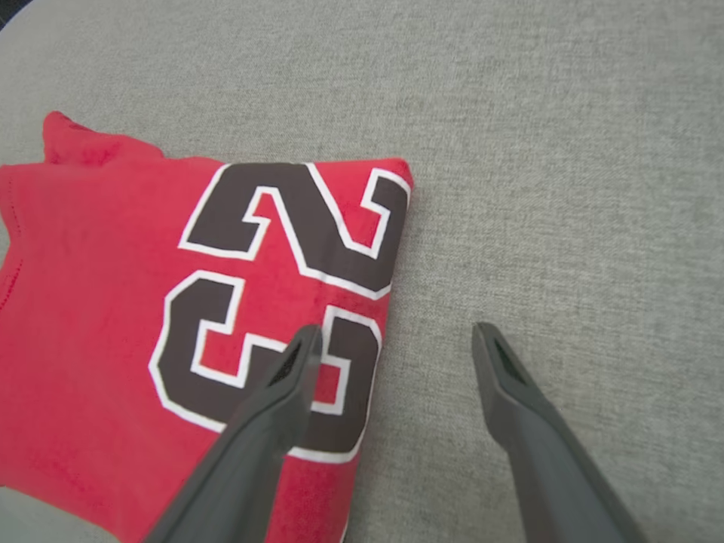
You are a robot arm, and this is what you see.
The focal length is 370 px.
farther from camera: the spot at pixel (381,72) or the spot at pixel (530,314)?
Answer:
the spot at pixel (381,72)
Distance between the spot at pixel (38,489) and the spot at pixel (172,388) please
Answer:
0.103 m
Depth estimate for the spot at pixel (567,239), please.
Answer:
0.113 m
Distance from camera: which is greater, the spot at pixel (38,489) or the spot at pixel (172,388)?
Answer:
the spot at pixel (38,489)
So how far away from us is the spot at pixel (682,166) in this picture?
Answer:
0.109 m
Give the depth of the spot at pixel (560,283) relative to the camera.
Answer:
0.110 m
